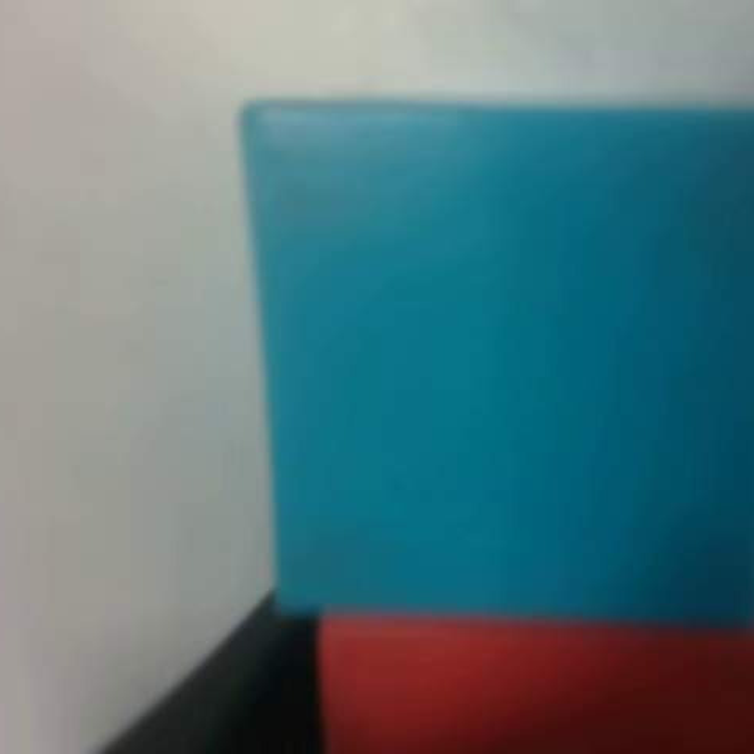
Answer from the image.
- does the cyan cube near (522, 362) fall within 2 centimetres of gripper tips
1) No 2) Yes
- 1
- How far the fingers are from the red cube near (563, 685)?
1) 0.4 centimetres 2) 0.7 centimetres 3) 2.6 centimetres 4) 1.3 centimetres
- 3
